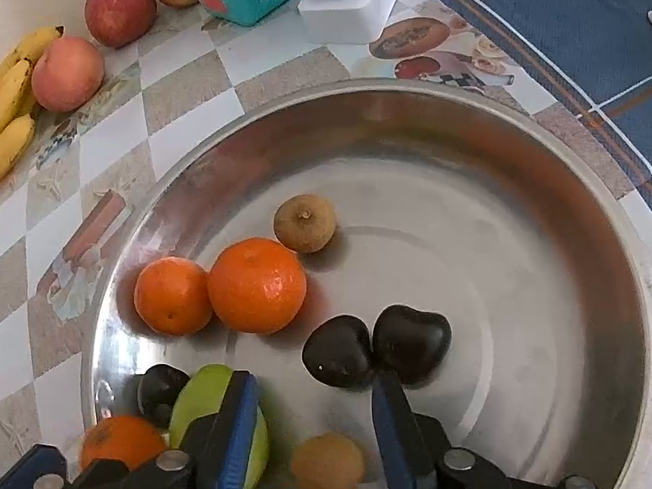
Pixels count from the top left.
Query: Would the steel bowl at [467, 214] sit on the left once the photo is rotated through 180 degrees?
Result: Yes
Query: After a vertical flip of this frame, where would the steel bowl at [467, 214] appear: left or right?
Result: Right
